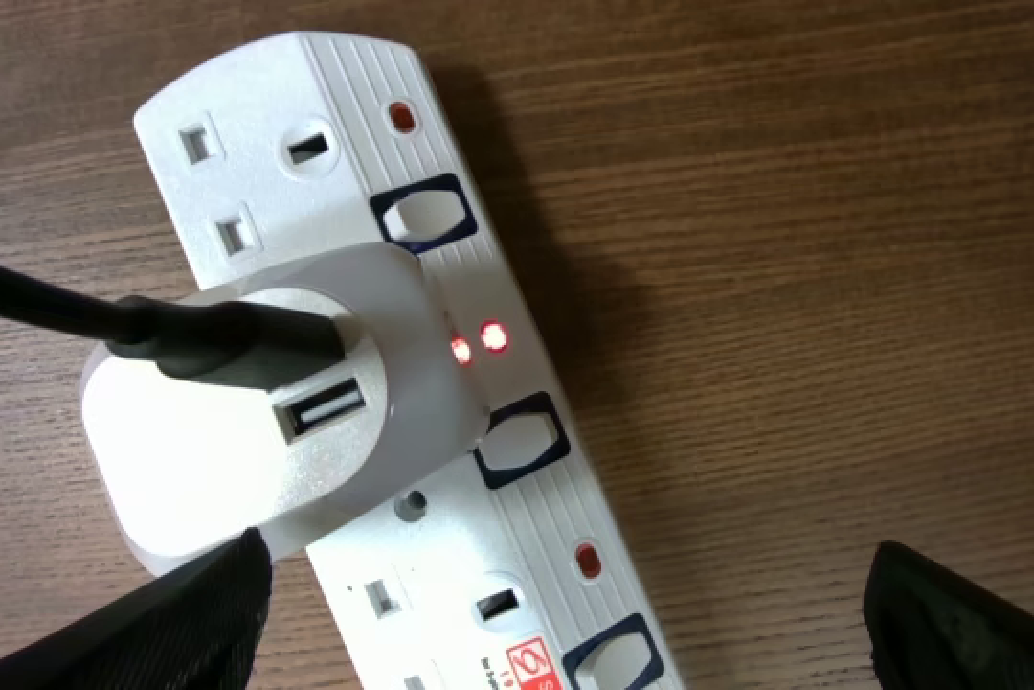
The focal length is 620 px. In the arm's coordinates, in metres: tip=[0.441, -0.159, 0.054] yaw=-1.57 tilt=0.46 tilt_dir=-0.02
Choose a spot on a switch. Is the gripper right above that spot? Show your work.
Switch: pixel (424, 217)
Going straight down, the gripper lands at: (567, 505)
Gap right in the image ≈ -0.032 m
Gap up in the image ≈ 0.064 m
Image right, in the arm's axes = (cos(yaw), sin(yaw)) = (cos(-1.57), sin(-1.57)) = (0.001, -1.000)
Image up, in the arm's axes = (-sin(yaw), cos(yaw)) = (1.000, 0.001)
Move = gap right · image right + gap up · image up = -0.032 · (0.001, -1.000) + 0.064 · (1.000, 0.001) = (0.064, 0.032) m
New position = tip + move = (0.441, -0.159) + (0.064, 0.032) = (0.505, -0.127) m
Distance to move = √(0.064² + 0.032²) = 0.072 m
Lined up (within 0.02 m)? 0.072 ≥ 0.02, so no
